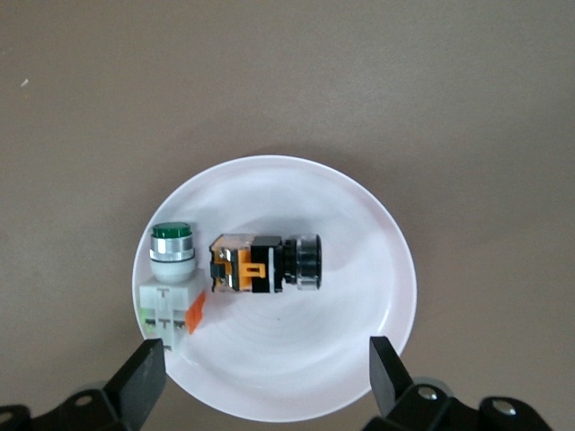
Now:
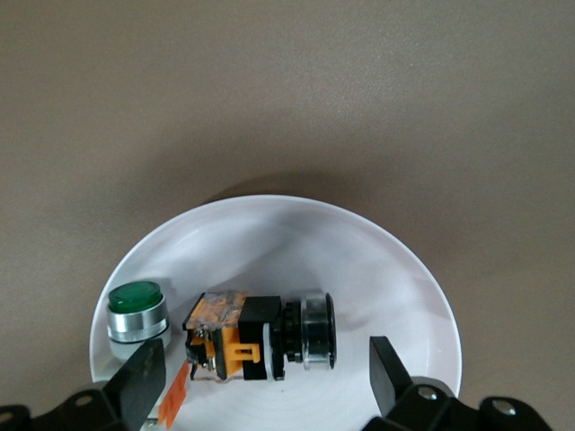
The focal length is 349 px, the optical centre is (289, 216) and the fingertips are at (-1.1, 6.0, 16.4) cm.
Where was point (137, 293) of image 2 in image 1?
[173, 226]
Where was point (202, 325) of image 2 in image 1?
[223, 248]
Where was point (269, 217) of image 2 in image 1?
[277, 176]
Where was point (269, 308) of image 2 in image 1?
[273, 240]
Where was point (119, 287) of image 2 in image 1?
[159, 224]
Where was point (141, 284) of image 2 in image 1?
[176, 223]
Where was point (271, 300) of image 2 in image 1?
[274, 237]
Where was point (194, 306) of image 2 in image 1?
[216, 239]
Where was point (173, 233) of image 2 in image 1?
[202, 185]
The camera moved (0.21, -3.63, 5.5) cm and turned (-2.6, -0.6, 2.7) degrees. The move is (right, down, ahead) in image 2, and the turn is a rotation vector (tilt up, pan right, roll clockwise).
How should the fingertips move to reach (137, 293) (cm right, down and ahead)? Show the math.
Match in image 1: (173, 226)
Lens distortion: small
Corrected for the turn = (173, 226) rotated by (2.6, 0.6, -2.7) degrees = (177, 216)
Disparity in y = 216 − 293 = -77 px
Pixels from centre = 216 − 216 = 0 px
Depth = (focal length × move down − pixels from centre × move ahead) / disparity = (349 × (-3.63) − 0 × 5.5) / (-77) = (-1266.87 − 0) / (-77) = -1266.87 / (-77) = 16.5 cm
Right of the camera = (x − centre x) × depth / focal length = (137 − 289) × 16.5 / 349 = -7.2 cm
Down from the camera = (y − centre y) × depth / focal length = (293 − 216) × 16.5 / 349 = 3.6 cm
From the fingertips = (right, down, depth) − fingertips = (-7.2, 3.6, 16.5) − (-1.1, 6.0, 16.4) = (-6.1, -2.4, 0.1) cm
Would the fingertips close on that exact spot? no
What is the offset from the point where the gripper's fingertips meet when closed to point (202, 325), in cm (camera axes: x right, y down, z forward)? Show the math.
Match in image 1: (223, 248)
Lens distortion: small
Corrected for the turn = (223, 248) rotated by (2.6, 0.6, -2.7) degrees = (228, 235)
Disparity in y = 235 − 325 = -90 px
Pixels from centre = 235 − 216 = 19 px
Depth = (focal length × move down − pixels from centre × move ahead) / disparity = (349 × (-3.63) − 19 × 5.5) / (-90) = (-1266.87 − 104.5) / (-90) = -1371.37 / (-90) = 15.2 cm
Right of the camera = (x − centre x) × depth / focal length = (202 − 289) × 15.2 / 349 = -3.8 cm
Down from the camera = (y − centre y) × depth / focal length = (325 − 216) × 15.2 / 349 = 4.7 cm
From the fingertips = (right, down, depth) − fingertips = (-3.8, 4.7, 15.2) − (-1.1, 6.0, 16.4) = (-2.7, -1.3, -1.2) cm
Would the fingertips close on that exact spot? maybe
